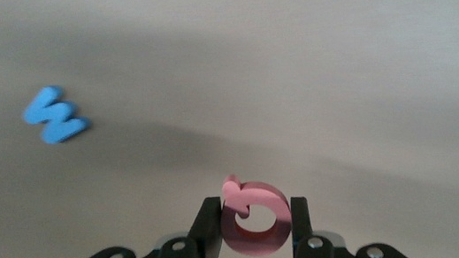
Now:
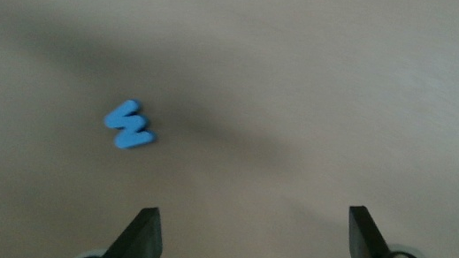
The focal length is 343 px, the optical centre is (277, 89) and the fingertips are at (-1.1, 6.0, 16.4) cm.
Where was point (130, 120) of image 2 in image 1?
[53, 110]
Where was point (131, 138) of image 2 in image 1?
[60, 129]
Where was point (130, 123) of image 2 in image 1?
[55, 114]
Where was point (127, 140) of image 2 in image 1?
[56, 132]
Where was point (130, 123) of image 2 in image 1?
[55, 114]
